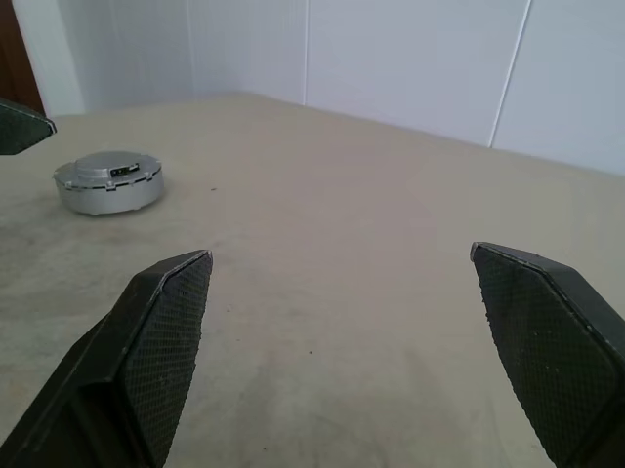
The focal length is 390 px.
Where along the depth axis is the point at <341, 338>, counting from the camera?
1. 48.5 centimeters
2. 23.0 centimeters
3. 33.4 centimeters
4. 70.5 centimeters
2
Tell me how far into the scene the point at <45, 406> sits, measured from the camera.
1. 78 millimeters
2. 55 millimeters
2
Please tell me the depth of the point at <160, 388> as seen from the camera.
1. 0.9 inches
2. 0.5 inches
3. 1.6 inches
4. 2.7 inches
4
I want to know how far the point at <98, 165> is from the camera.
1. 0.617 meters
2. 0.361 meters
2
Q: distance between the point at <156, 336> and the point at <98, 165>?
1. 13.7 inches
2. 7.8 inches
1
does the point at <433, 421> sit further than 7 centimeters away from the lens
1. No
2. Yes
2
